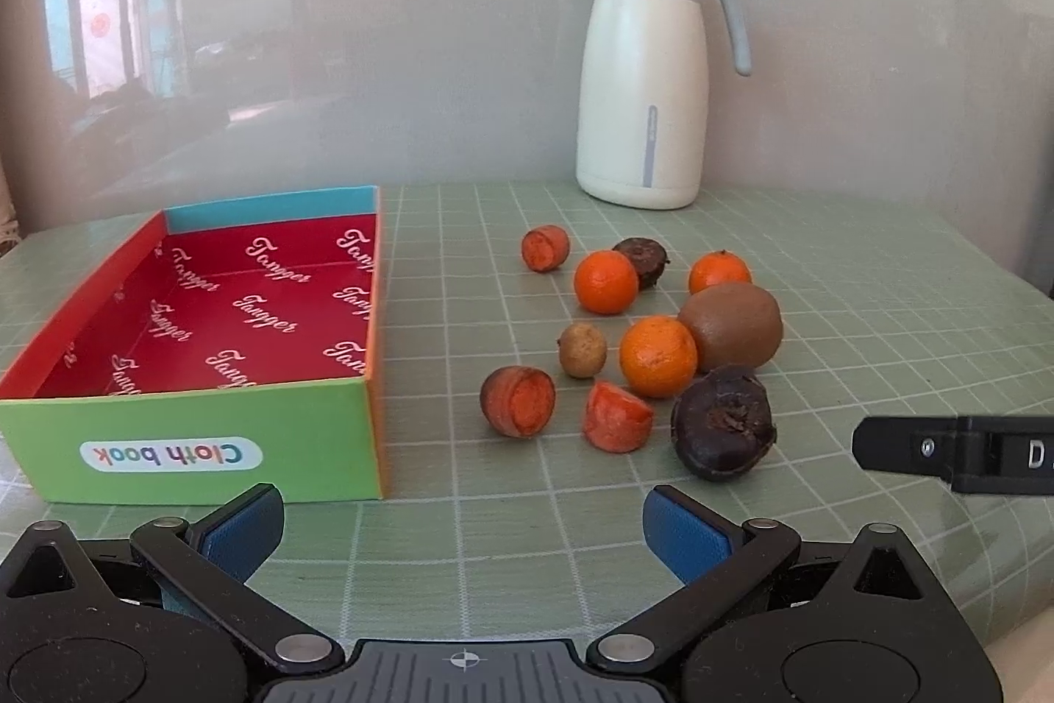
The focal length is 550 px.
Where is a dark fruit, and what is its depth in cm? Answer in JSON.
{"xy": [721, 421], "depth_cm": 20.3}
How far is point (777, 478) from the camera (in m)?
0.201
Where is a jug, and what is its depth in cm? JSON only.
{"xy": [643, 76], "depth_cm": 41.9}
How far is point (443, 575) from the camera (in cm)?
17.0
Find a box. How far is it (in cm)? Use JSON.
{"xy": [214, 361], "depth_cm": 27.7}
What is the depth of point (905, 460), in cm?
12.5
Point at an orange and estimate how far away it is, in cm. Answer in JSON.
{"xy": [659, 355], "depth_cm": 23.4}
